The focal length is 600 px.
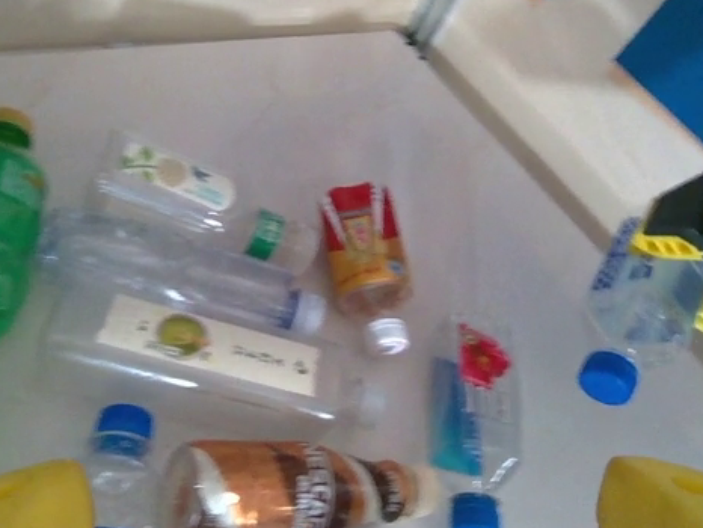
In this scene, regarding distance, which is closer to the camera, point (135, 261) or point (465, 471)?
point (135, 261)

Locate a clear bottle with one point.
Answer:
(632, 303)

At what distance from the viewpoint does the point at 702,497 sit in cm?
7.6

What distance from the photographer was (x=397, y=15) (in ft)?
2.615

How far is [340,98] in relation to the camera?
2.086 feet

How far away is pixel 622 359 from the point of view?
367 mm

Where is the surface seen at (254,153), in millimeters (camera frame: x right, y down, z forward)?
(-87, -99, 530)

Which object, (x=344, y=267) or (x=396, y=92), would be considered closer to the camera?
(x=344, y=267)

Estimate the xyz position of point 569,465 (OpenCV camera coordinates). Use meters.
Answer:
(0.169, 0.156, 0.461)

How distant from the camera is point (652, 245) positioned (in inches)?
14.94

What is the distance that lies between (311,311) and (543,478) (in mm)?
218

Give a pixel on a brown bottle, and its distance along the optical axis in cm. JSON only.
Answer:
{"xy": [288, 497], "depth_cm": 29.9}

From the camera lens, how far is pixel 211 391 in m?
0.327

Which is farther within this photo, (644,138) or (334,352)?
(644,138)

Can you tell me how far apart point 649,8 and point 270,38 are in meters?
0.404

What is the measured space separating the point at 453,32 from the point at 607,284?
533 millimetres

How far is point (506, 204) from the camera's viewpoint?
64.4 cm

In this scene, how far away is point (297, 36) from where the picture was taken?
26.69 inches

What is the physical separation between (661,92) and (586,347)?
298 mm
